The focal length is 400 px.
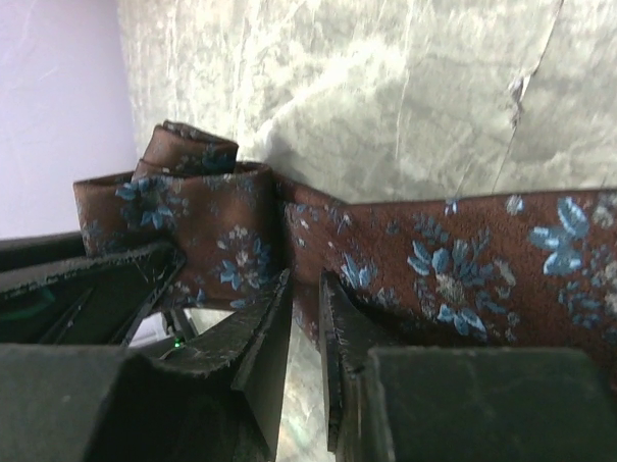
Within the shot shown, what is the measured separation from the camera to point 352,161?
131mm

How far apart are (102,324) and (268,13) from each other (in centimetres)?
13.5

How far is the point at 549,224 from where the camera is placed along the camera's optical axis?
0.243 ft

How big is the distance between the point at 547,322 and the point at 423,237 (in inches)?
1.32

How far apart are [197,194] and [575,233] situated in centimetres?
12.4

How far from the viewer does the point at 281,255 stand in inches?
6.69

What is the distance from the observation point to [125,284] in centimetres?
15.2

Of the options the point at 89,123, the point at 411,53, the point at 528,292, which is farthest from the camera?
the point at 89,123

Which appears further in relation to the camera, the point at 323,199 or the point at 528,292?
the point at 323,199

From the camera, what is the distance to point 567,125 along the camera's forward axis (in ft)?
0.23

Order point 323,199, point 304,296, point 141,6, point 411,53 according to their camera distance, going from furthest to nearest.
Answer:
1. point 141,6
2. point 304,296
3. point 323,199
4. point 411,53

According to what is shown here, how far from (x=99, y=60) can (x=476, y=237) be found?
557mm

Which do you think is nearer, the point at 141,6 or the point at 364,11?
the point at 364,11

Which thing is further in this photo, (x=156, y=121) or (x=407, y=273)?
(x=156, y=121)

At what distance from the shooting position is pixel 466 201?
90 millimetres

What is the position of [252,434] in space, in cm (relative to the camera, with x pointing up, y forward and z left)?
(-3.7, 7.2, 1.0)

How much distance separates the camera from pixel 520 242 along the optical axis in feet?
0.26

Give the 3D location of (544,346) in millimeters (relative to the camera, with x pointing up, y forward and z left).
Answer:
(-23, 79, -48)

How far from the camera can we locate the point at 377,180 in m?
0.12

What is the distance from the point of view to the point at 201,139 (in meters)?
0.15

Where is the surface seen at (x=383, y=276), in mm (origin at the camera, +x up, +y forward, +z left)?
(-13, 115, -22)

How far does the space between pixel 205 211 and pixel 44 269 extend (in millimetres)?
57

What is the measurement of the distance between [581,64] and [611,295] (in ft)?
0.13
